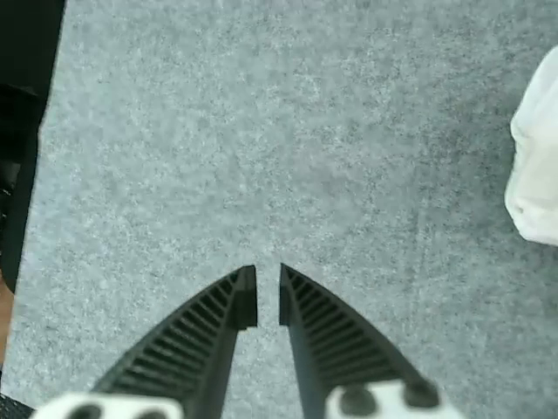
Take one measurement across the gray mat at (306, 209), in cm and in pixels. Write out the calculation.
Physical size ≈ 42.5 cm
Edges: (30, 209), (504, 209)
Apparent size = 504 - 30 = 474 px
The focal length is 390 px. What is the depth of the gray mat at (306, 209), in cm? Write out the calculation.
Distance from the camera = focal length × physical size / apparent size = 390 × 42.5 / 474 = 35.0 cm
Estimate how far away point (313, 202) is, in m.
0.306
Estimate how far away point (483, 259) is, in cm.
26.4
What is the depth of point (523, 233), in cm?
25.1
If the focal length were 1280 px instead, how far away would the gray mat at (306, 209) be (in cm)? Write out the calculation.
Distance from the camera = focal length × physical size / apparent size = 1280 × 42.5 / 474 = 114.8 cm
